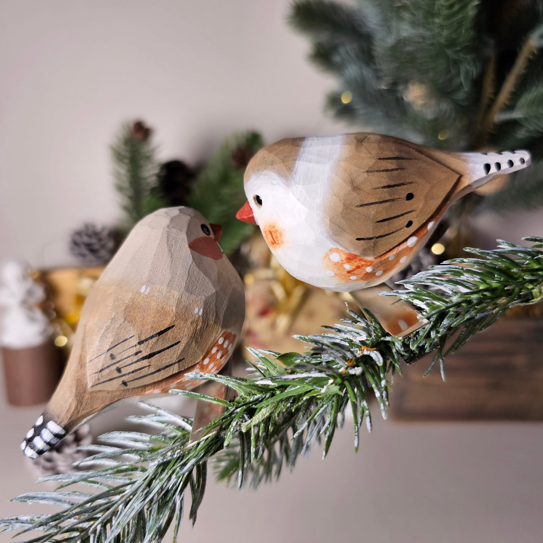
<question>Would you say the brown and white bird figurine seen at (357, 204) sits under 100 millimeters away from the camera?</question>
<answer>no</answer>
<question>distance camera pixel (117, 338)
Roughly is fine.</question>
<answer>197 millimeters</answer>
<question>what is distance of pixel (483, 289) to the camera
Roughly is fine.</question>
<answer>169 millimeters</answer>
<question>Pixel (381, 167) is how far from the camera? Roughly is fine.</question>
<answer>193 millimeters</answer>
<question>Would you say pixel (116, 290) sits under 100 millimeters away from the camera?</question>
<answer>no</answer>
